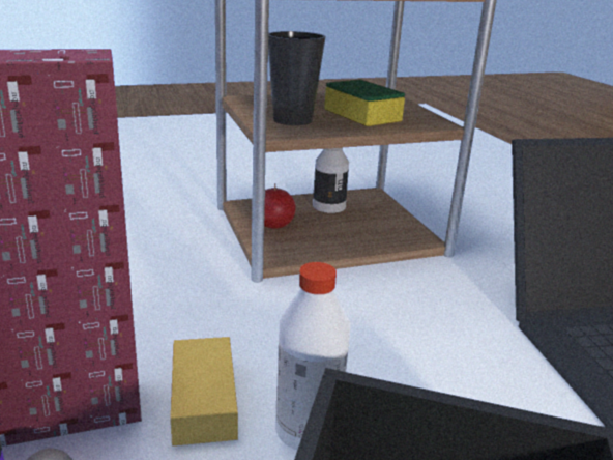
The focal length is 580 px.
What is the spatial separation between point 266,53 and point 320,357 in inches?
13.64

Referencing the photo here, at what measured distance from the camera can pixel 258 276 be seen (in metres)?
0.766

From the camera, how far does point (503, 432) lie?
41.2 centimetres

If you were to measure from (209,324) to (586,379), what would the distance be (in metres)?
0.405

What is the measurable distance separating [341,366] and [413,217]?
493 millimetres

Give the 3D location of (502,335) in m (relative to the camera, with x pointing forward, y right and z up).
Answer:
(0.695, 0.228, -0.122)

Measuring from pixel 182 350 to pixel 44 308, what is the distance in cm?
16.0

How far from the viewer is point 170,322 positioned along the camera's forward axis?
2.234ft

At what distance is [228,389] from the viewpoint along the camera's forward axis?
0.540m

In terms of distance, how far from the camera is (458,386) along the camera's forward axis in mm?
610

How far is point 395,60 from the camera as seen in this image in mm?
950

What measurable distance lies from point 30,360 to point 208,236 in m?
0.420

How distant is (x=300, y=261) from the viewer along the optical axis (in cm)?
79.7

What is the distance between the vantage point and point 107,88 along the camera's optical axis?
40.5cm

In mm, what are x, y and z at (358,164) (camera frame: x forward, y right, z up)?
(1206, 108, 136)

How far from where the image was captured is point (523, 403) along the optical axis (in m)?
0.594

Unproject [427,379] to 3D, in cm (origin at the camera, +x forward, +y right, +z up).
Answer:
(61.8, 12.4, -15.4)
